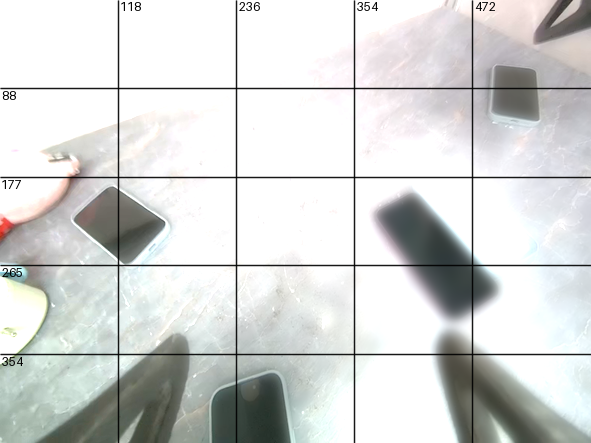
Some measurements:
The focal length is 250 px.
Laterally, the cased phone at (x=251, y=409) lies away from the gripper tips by 0.056 metres to the left.
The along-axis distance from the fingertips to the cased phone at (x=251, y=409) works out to 0.071 metres.
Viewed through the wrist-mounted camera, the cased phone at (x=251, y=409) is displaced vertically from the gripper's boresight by 0.179 metres down.
